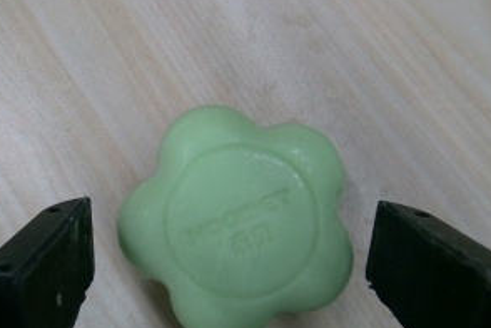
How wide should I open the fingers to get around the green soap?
Around 2.4 inches

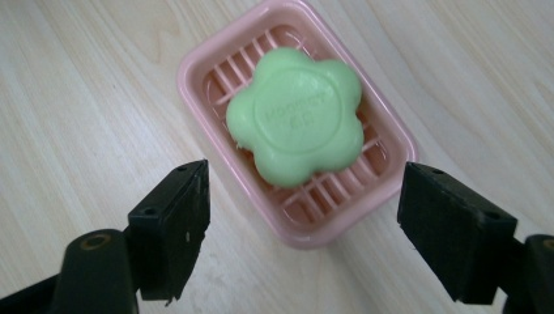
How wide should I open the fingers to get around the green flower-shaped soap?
Around 2.3 inches

